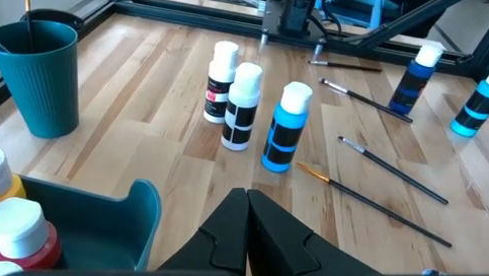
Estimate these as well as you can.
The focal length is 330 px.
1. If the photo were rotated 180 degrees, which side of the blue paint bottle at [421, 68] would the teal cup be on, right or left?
Right
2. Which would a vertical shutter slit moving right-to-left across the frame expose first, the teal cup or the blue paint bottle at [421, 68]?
The blue paint bottle
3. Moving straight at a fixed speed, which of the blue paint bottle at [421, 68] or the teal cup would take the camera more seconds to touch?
The blue paint bottle
